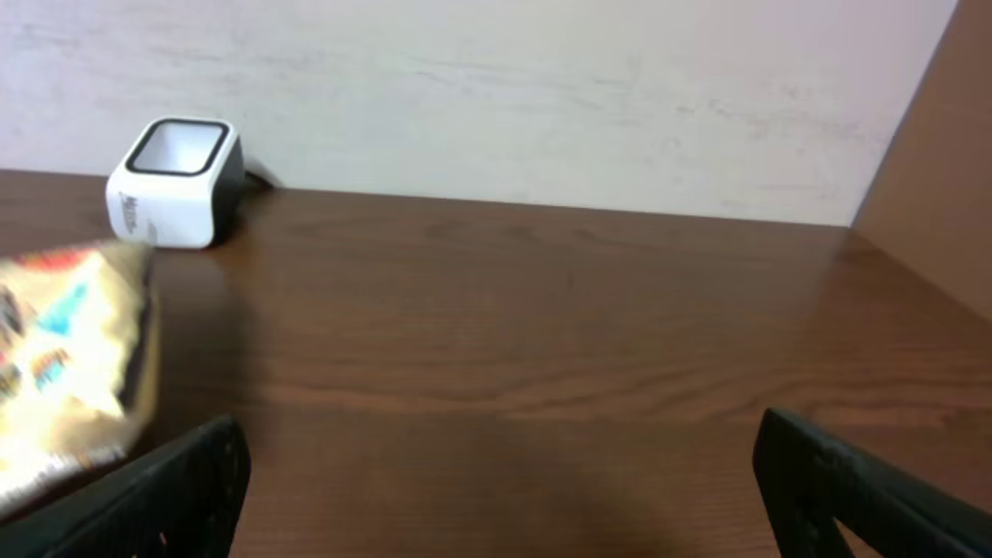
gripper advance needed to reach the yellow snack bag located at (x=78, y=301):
12 cm
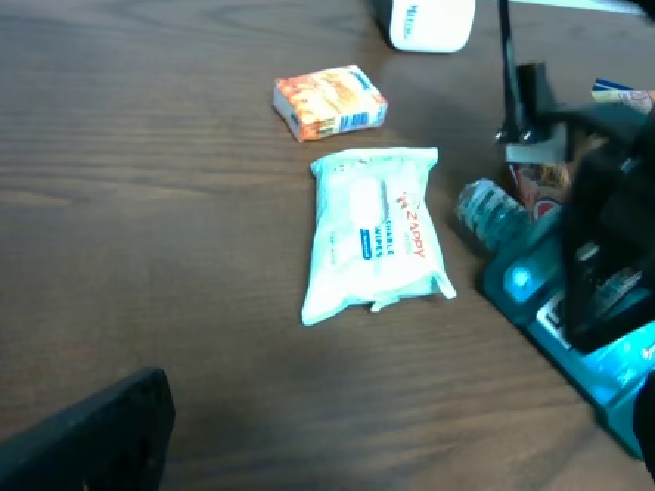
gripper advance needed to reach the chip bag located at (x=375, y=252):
16 cm
